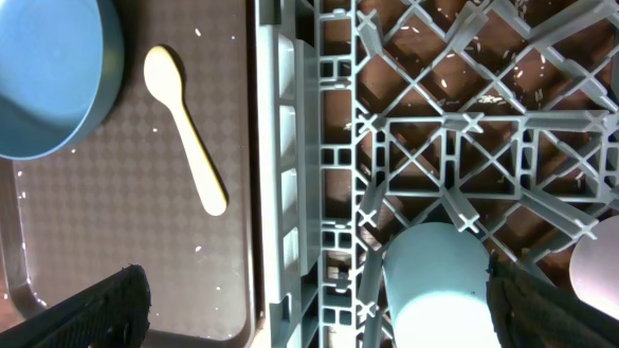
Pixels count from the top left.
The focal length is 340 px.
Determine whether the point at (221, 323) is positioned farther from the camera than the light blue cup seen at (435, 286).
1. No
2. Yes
2.

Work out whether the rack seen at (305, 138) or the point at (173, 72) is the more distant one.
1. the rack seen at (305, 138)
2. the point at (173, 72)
2.

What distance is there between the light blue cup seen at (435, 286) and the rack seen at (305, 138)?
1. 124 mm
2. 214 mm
1.

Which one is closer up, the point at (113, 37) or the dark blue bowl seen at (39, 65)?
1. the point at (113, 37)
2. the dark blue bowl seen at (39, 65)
1.

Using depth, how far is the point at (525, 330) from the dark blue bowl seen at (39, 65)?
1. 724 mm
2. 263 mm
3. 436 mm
3.

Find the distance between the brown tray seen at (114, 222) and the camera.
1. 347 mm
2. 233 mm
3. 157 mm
1.

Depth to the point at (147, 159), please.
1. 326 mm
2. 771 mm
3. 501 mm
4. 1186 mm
1.

